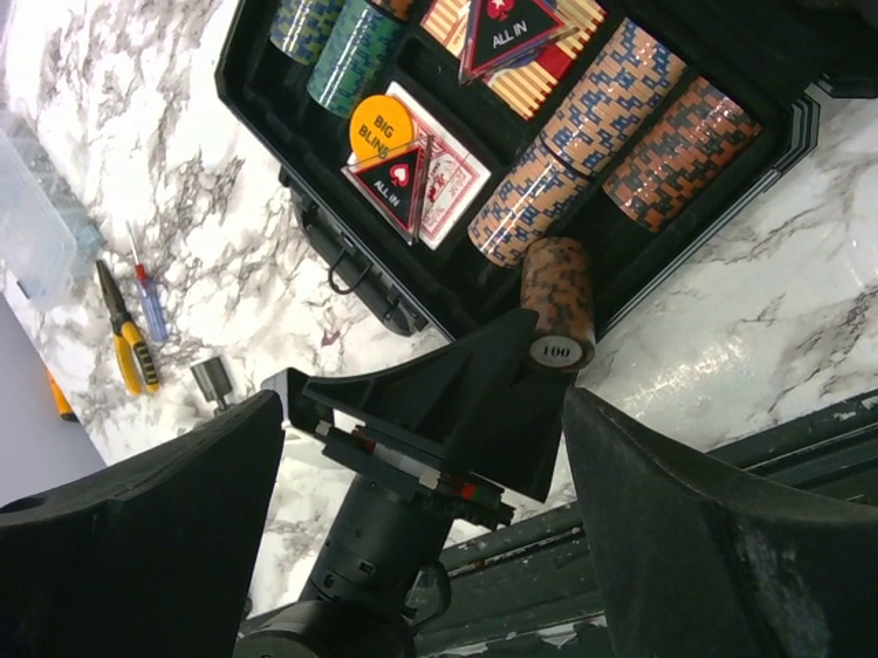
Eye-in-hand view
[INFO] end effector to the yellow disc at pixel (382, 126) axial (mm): 244
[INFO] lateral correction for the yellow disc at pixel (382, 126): left
